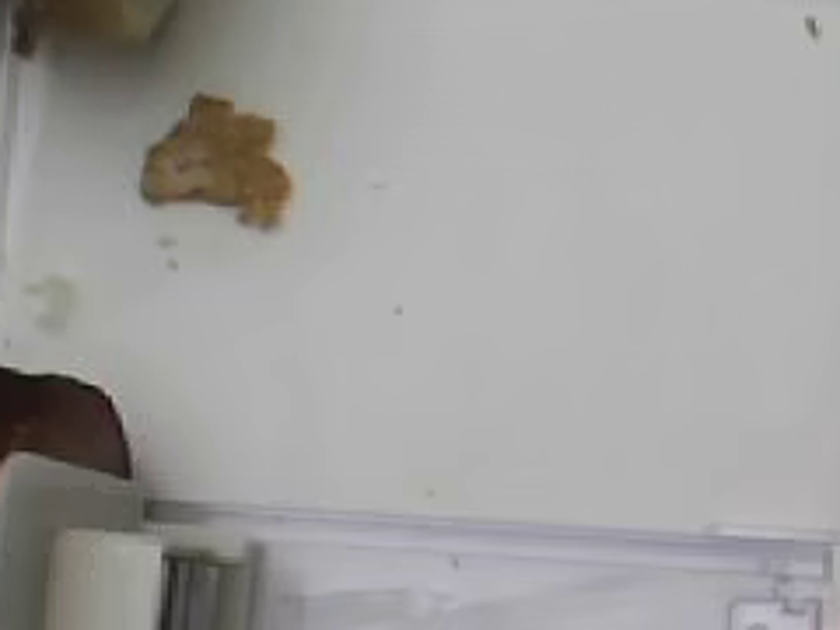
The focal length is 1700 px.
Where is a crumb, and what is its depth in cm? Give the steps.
Pixel: (218, 159)
Endpoints: (155, 144), (285, 173)
Apparent span = sqrt((285 - 155)^2 + (173 - 144)^2) = 133 px
Physical span: about 2.3 cm
Depth = focal length * physical span / apparent span = 1700 * 2.3 / 133 = 29.4 cm
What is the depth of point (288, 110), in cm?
29.8
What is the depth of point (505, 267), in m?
0.294
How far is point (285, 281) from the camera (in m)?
0.296
